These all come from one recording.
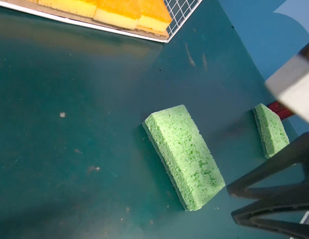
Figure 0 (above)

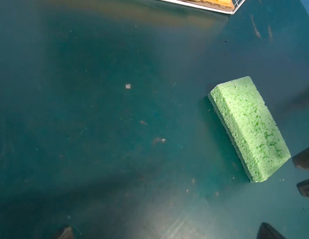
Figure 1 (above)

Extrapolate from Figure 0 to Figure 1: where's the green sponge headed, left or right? right
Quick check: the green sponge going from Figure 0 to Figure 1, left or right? right
